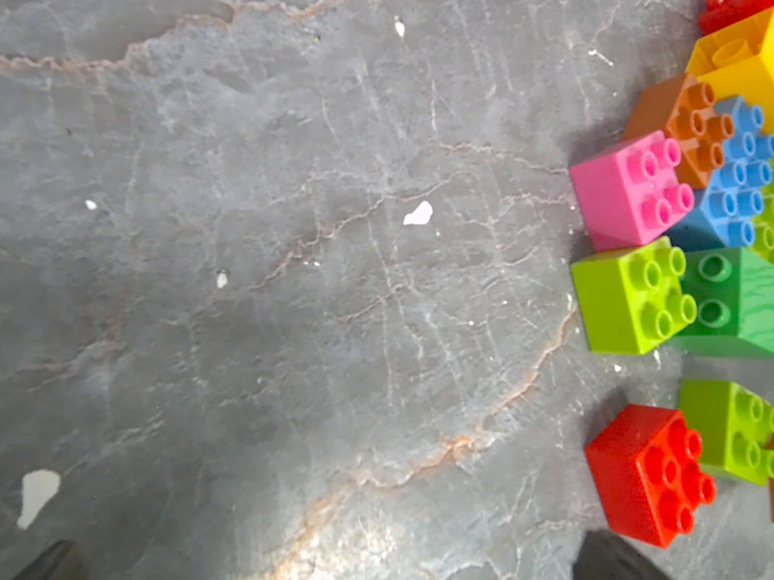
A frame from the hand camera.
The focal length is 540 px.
Q: Teleop check — nudging the hand 10 in forward, would it still be short of the yellow brick located at (747, 59)?
A: No.
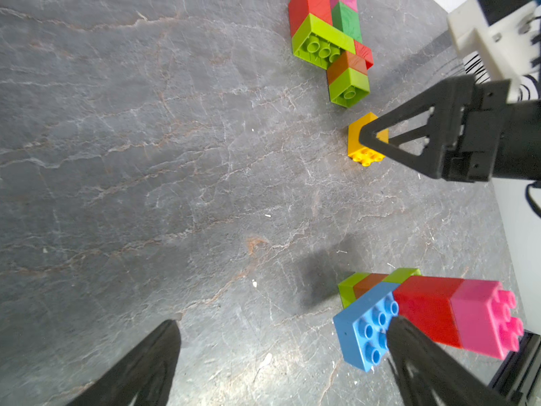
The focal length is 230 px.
Q: Teleop check — nudging the hand 11 in forward, would it still be short of the small yellow square plastic brick located at (359, 153)?
A: No.
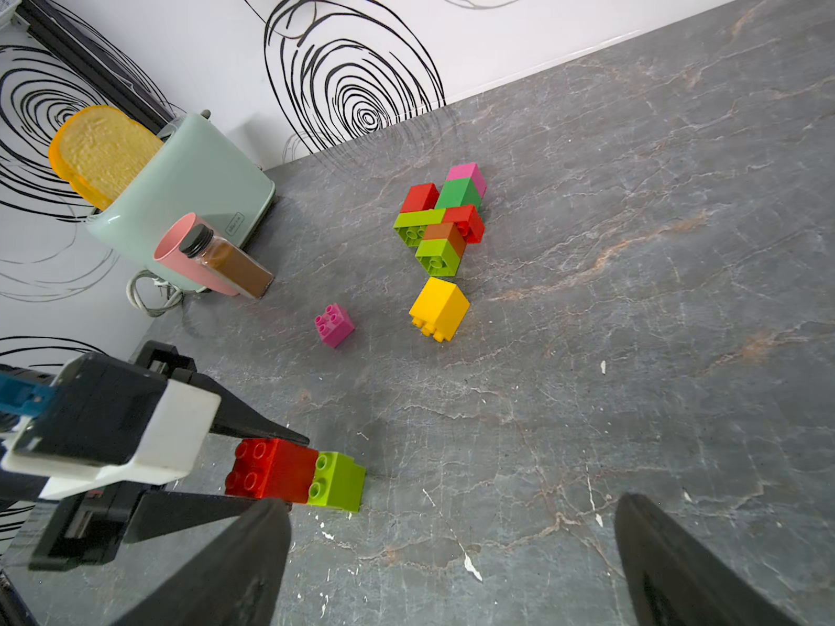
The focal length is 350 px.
Q: Teleop check — nudging the hand 20 in forward, would it still be short of the yellow brick located at (438, 310)?
A: No.
